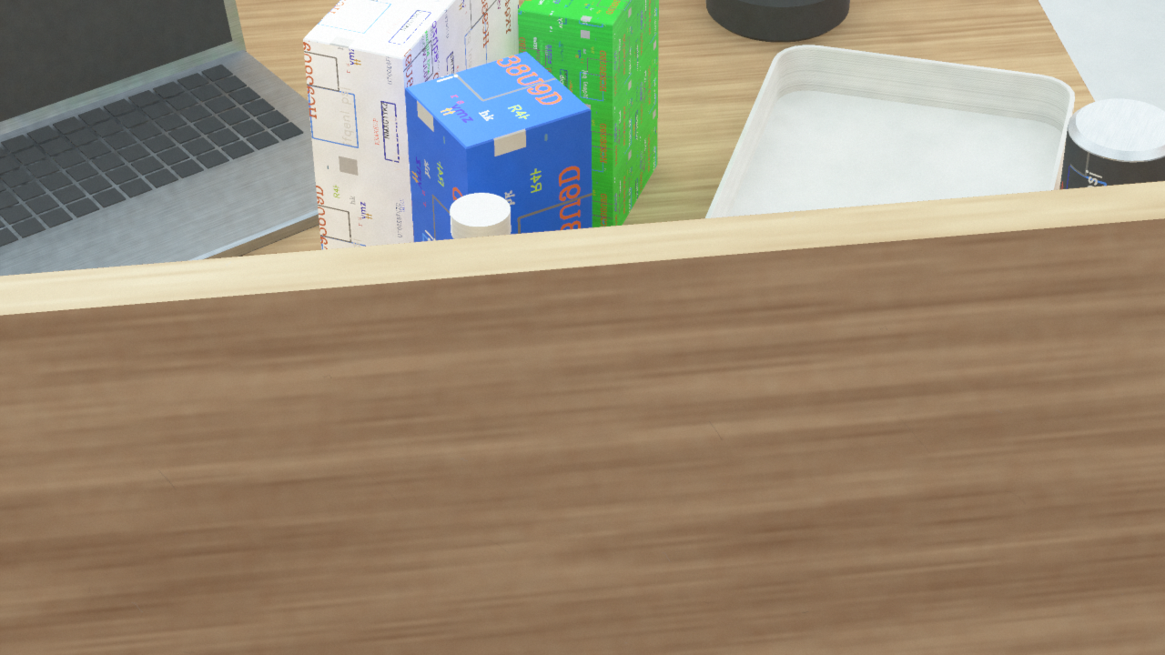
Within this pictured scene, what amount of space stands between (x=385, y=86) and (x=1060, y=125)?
0.52 metres

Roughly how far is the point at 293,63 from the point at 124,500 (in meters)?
1.02

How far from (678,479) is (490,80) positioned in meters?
0.57

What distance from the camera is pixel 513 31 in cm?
151.1

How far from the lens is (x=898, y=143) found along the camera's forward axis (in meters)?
1.67

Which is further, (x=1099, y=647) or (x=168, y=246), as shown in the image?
(x=168, y=246)

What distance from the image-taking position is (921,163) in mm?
1647

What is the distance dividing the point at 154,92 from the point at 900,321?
1.03 metres

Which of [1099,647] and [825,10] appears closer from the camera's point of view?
[1099,647]

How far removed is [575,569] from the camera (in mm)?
814

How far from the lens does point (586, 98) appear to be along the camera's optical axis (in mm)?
1525

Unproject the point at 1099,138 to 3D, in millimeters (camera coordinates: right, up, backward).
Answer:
(300, 110, -1448)

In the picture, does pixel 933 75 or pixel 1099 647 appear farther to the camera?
pixel 933 75

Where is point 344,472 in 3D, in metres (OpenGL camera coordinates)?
(-0.074, -0.045, -0.777)

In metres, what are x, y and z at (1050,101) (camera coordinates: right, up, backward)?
(0.315, 0.152, -1.673)

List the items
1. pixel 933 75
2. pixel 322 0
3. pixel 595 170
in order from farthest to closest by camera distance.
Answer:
pixel 322 0 > pixel 933 75 > pixel 595 170

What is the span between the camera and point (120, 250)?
5.116ft

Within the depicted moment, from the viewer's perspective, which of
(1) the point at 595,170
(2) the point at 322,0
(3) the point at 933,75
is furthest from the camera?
(2) the point at 322,0

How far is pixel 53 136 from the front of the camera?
1.67m

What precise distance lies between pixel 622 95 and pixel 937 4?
38.2 centimetres

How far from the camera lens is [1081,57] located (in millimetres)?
3191

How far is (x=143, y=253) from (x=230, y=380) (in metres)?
0.83

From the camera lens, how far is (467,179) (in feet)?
4.22
